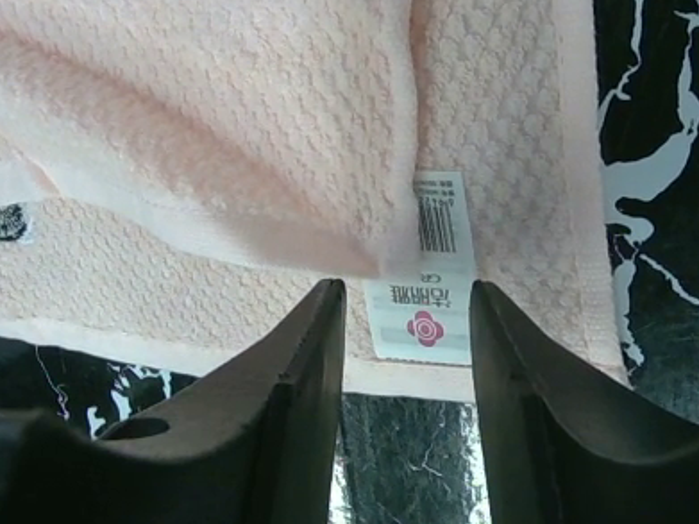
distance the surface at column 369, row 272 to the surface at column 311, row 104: 4 centimetres
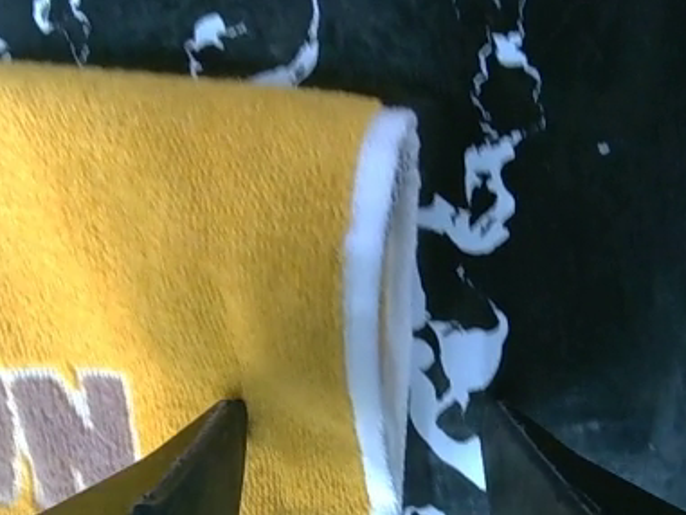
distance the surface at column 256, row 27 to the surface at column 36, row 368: 8 centimetres
